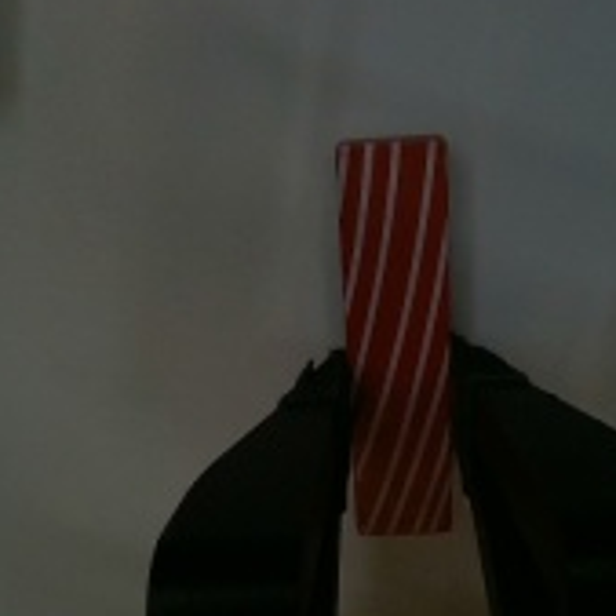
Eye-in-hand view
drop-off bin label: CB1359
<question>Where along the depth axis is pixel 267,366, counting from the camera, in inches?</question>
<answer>6.1 inches.</answer>
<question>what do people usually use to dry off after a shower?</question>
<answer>a towel</answer>
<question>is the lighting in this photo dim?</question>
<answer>yes, it's quite dark</answer>
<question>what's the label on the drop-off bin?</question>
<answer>the drop-off bin's label is CB1359.</answer>
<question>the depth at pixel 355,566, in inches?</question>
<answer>6.3 inches.</answer>
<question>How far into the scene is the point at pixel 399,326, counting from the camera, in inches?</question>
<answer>5.1 inches.</answer>
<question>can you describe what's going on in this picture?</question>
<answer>a dark two-fingered gripper is reaching in from the bottom, with a long striped piece between its fingers. the background is a plain, pale surface, and the whole shot is pretty dim.</answer>
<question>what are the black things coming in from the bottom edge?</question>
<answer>they look like the two fingers of a gripper.</answer>
